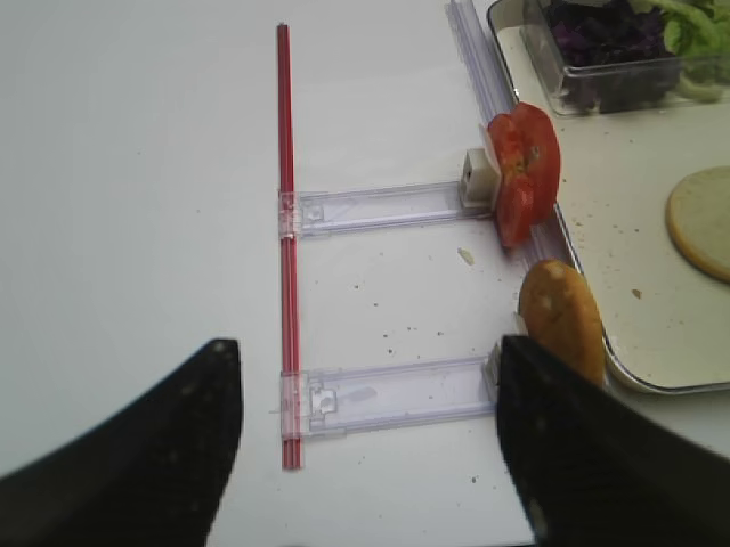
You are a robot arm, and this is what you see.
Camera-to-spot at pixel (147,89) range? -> about 45 cm
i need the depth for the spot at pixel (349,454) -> about 30 cm
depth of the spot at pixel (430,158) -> about 41 cm
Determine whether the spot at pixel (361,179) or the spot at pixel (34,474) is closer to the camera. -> the spot at pixel (34,474)
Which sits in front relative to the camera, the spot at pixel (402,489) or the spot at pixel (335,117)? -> the spot at pixel (402,489)
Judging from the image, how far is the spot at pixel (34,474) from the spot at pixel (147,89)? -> about 44 cm
